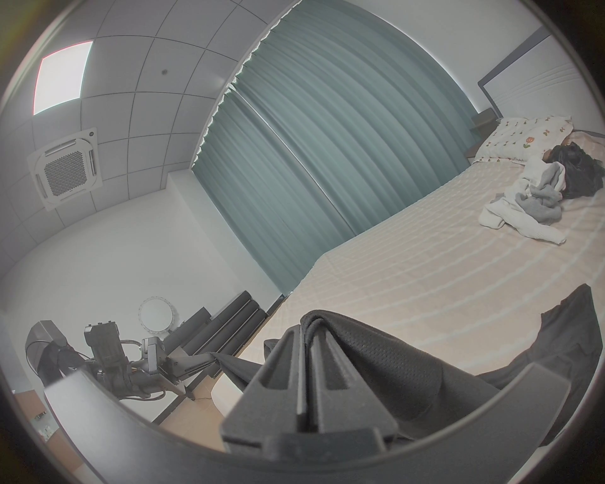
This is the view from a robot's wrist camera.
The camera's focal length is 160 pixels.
How far does the camera sit from the spot at pixel <374, 199>? Roughly is fine. -> 5 ft
Estimate depth: the spot at pixel <155, 252>. Roughly is fine. -> 6 ft
For this image, determine the depth of the spot at pixel <194, 182>. Roughly is fine. -> 8 ft
How far is the spot at pixel <372, 180> from me, looking through this camera? Roughly is fine. -> 5 ft
How far into the scene is the spot at pixel <339, 183>, counting from the camera? Roughly is fine. -> 5 ft
